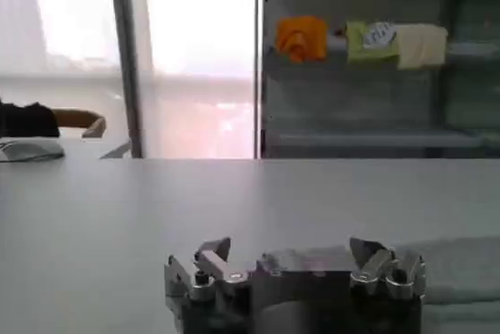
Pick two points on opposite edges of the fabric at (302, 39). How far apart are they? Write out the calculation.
Real size ≈ 17.9 cm
Edges: (276, 39), (326, 39)
Size in the image = 326 - 276 = 50 px
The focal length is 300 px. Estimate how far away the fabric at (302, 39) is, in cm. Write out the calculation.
Distance from the camera = focal length · real size / size in the image = 300 · 17.9 / 50 = 107.4 cm
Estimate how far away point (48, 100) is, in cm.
165.9
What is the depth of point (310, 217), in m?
0.384
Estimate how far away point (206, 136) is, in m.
1.729
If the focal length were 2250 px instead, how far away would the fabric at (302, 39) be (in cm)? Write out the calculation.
Distance from the camera = focal length · real size / size in the image = 2250 · 17.9 / 50 = 805.5 cm
